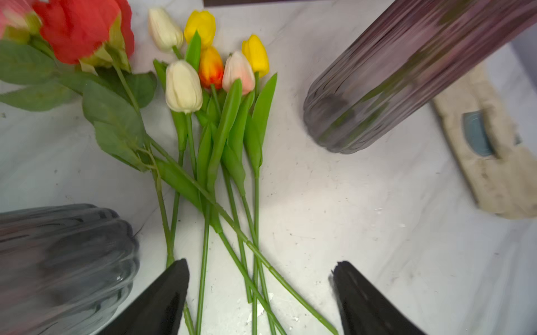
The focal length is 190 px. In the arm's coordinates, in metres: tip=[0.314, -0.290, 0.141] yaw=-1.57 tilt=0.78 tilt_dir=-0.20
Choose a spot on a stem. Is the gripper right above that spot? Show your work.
Stem: at (224, 170)
Going straight down, the gripper lands at: (244, 246)
Error right in the picture ≈ -0.025 m
Error up in the picture ≈ 0.079 m
Picture right, in the arm's axes = (cos(yaw), sin(yaw)) = (cos(-1.57), sin(-1.57)) = (0.001, -1.000)
Picture up, in the arm's axes = (-sin(yaw), cos(yaw)) = (1.000, 0.001)
Move = error right × picture right + error up × picture up = -0.025 × (0.001, -1.000) + 0.079 × (1.000, 0.001) = (0.079, 0.025) m
Goal = tip + move = (0.314, -0.290) + (0.079, 0.025) = (0.393, -0.265) m
Distance to move = √(0.079² + 0.025²) = 0.083 m
Lined up (within 0.02 m)? 0.083 ≥ 0.02, so no
